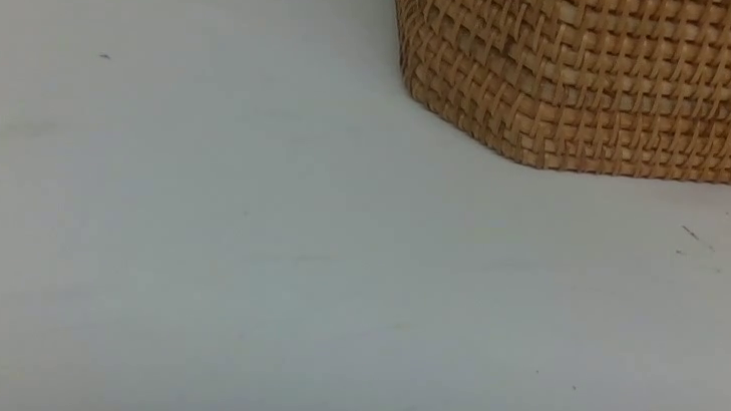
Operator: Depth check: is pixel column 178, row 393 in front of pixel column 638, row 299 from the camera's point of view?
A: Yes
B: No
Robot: A
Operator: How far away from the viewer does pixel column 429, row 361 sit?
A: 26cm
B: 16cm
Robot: A
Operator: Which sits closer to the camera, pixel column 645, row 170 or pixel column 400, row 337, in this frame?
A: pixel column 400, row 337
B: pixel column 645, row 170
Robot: A
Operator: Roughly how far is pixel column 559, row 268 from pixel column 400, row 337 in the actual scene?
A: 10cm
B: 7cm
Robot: B
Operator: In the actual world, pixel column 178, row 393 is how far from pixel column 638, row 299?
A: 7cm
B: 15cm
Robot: B
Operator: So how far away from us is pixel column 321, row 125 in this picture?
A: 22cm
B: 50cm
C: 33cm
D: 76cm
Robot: C
